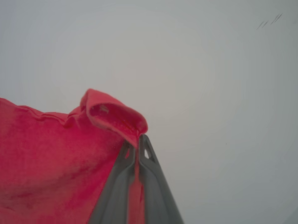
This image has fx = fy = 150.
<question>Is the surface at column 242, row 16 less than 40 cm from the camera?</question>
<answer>yep</answer>
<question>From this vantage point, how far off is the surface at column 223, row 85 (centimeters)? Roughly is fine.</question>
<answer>approximately 38 cm</answer>
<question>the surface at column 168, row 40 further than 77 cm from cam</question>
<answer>nope</answer>
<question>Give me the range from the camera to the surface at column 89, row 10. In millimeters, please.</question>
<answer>approximately 381 mm</answer>
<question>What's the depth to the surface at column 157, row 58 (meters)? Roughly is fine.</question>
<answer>approximately 0.39 m</answer>
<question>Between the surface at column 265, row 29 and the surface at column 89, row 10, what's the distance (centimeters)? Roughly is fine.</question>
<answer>approximately 39 cm</answer>
